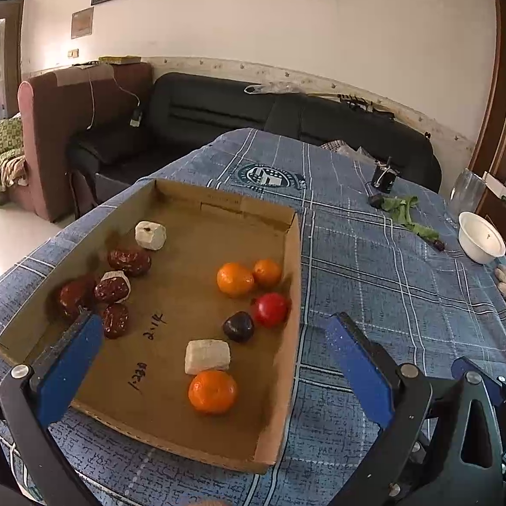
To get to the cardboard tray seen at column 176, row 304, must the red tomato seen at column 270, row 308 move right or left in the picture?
left
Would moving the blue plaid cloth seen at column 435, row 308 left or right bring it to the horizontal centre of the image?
left
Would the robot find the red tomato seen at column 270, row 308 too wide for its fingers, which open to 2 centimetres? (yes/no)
Yes
